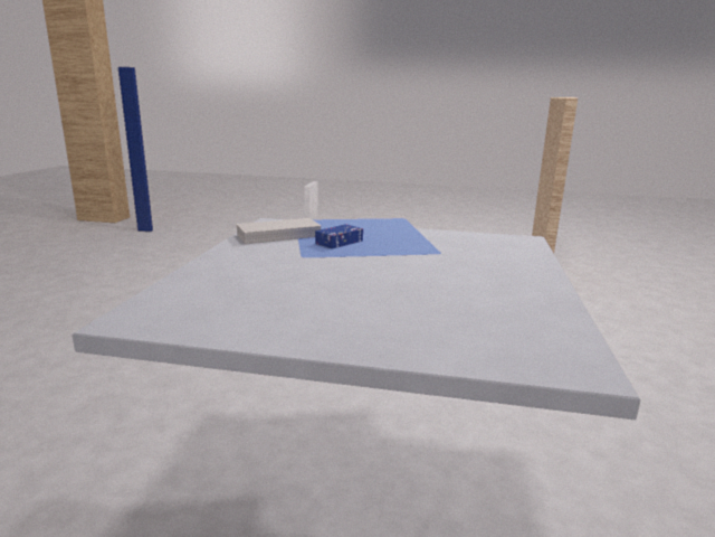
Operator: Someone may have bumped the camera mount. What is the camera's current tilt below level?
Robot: 19°
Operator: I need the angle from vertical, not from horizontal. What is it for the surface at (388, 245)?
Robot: 90°
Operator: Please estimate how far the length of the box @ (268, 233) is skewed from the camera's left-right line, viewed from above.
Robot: 25°
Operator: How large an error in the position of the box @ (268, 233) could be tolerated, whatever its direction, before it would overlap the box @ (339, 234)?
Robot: 3cm
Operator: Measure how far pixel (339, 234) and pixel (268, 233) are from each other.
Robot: 16cm
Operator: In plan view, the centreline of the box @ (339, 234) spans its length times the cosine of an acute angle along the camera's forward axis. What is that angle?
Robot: 44°
